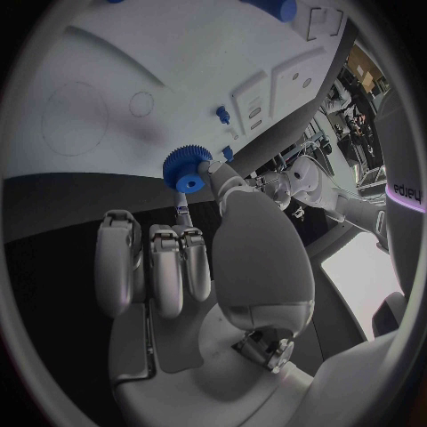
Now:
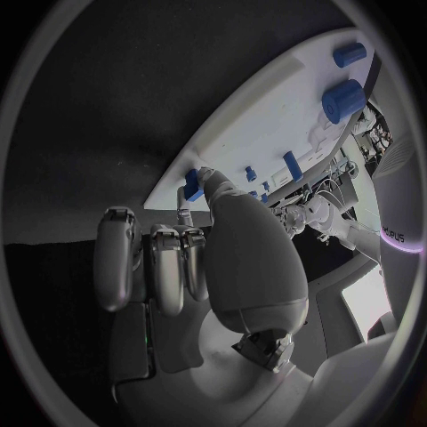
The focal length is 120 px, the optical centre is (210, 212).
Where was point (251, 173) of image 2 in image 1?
moved
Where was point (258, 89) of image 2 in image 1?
out of view
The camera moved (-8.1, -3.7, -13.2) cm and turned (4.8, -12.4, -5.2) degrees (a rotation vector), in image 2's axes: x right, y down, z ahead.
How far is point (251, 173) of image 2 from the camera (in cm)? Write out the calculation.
Same point in image 1: it moved, so can't triangulate
Depth by eye ~ 14.2 cm
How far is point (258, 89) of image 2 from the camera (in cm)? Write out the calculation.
Same point in image 1: out of view, so can't triangulate
Depth by eye ~ 6.6 cm
